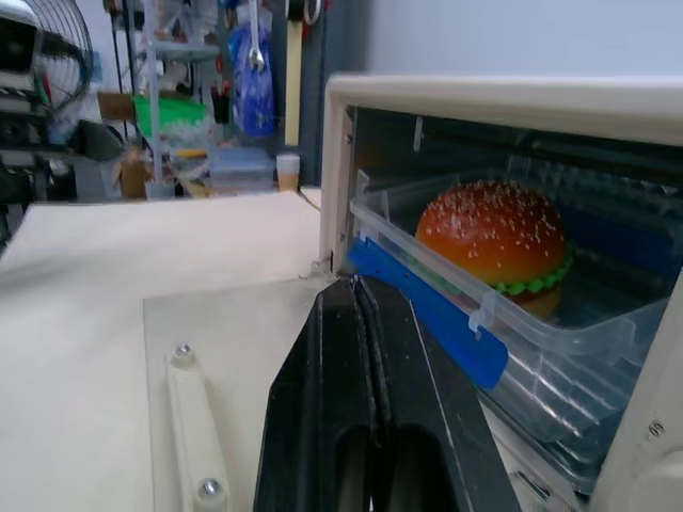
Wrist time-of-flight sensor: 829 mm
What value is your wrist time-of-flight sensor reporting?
829 mm
Estimate the distance from the camera to the surface at (637, 132). [cm]
14.7
From the camera, how far is the surface at (657, 371)? [cm]
14.0
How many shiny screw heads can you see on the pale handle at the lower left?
There are two screw heads on the handle.
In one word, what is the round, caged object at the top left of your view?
Fan
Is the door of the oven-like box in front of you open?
Yes, its door is open and lying flat.
Which is closer: the burger at (492, 229), the surface at (383, 179)?
burger at (492, 229)
